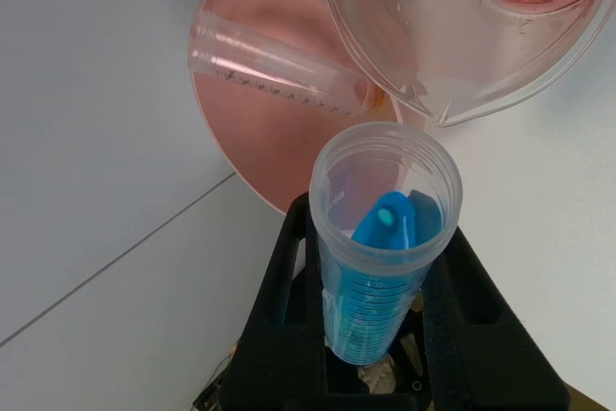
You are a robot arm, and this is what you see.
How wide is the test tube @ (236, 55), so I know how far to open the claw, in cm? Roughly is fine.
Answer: I'd say 3 cm.
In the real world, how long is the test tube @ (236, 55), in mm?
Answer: Around 111 mm long.
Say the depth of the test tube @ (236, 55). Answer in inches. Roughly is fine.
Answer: It's 8 in away.
